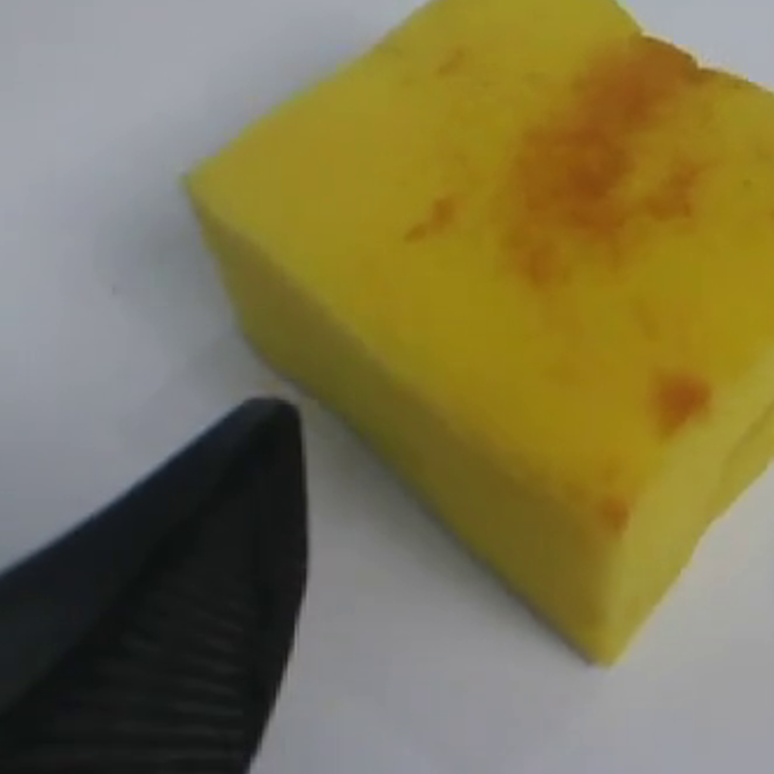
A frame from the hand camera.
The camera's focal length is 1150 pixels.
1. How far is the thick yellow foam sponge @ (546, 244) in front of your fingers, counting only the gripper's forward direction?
4 inches.
